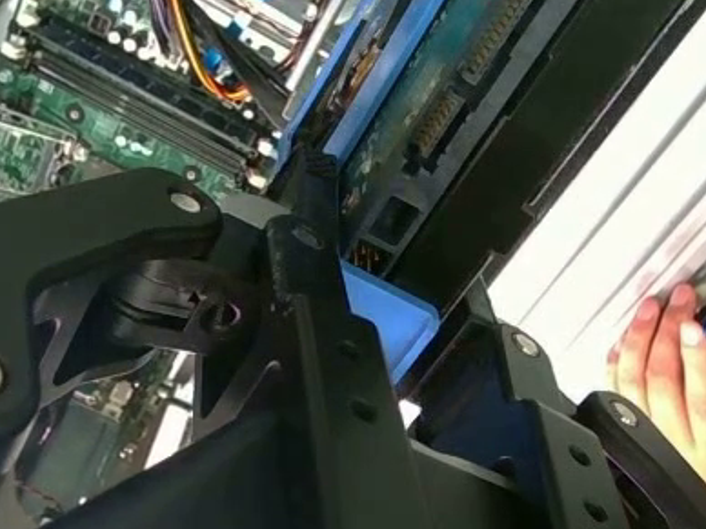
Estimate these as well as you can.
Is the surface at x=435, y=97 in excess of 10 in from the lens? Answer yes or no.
no
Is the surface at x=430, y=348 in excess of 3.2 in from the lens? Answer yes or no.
yes
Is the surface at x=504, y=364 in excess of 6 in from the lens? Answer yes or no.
no
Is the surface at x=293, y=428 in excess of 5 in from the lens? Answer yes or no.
no
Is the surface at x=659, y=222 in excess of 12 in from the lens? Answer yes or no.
yes
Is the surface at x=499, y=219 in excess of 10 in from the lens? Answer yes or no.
no
